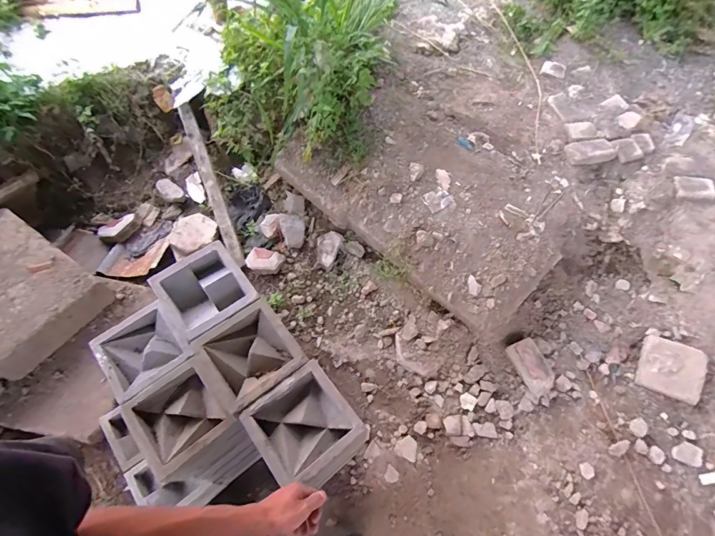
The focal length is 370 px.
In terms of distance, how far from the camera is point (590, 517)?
1248 millimetres

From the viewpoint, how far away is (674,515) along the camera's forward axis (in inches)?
48.38

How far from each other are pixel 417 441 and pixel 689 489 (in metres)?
0.92

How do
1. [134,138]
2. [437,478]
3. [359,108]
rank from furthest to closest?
1. [134,138]
2. [359,108]
3. [437,478]

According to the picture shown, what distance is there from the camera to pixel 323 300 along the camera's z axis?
1592 millimetres

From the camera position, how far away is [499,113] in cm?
176.1

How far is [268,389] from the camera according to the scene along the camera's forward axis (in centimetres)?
80.3

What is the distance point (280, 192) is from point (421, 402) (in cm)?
109.7

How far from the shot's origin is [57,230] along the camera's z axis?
1.64m

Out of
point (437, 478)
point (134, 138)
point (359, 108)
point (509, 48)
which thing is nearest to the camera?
point (437, 478)

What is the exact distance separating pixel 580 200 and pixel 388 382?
43.28 inches

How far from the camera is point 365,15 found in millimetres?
1537

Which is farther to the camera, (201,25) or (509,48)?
(509,48)

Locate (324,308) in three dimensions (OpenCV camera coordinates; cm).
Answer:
(-14.2, 17.1, 157.9)

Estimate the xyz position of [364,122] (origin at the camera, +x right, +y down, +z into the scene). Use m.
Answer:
(0.030, -0.610, 1.553)

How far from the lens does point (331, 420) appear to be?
0.80 m

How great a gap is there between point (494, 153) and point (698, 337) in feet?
3.44

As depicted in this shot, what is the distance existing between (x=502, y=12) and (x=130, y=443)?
2.56 meters

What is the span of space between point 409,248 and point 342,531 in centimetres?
99.5

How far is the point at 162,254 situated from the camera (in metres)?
1.55

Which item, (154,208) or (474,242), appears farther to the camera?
(154,208)

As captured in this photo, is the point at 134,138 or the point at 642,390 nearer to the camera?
the point at 642,390

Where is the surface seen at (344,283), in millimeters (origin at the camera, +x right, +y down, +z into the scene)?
(-58, 67, 1616)
